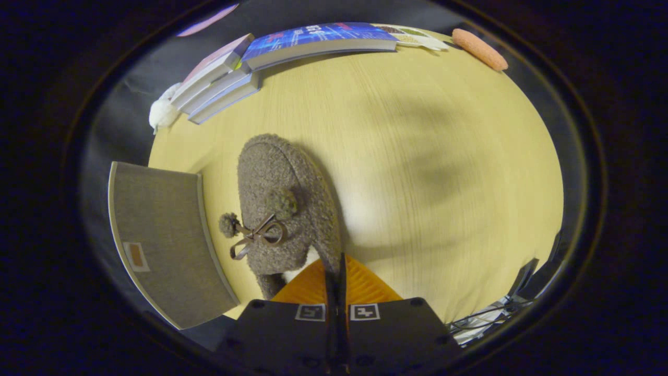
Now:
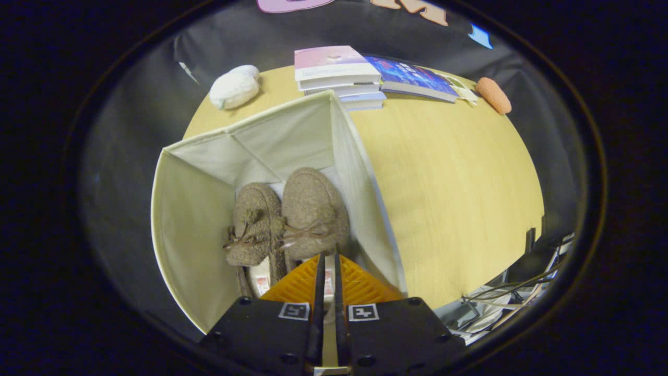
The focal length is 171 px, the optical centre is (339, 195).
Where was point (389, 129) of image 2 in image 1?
[249, 119]
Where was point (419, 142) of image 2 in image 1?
[280, 127]
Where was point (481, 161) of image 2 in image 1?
[416, 137]
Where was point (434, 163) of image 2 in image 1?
hidden
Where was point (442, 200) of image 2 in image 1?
hidden
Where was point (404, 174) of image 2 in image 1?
hidden
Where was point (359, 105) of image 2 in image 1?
[228, 99]
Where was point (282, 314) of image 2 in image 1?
on the gripper
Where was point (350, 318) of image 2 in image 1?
on the gripper
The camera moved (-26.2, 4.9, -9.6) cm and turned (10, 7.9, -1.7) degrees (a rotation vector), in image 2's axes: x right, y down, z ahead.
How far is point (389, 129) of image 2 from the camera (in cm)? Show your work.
Same point in image 1: (249, 119)
Lens distortion: too large to triangulate
Depth by eye ≈ 30.7 cm
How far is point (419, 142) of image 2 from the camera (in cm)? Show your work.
Same point in image 1: (280, 127)
Lens distortion: too large to triangulate
Depth by eye ≈ 29.8 cm
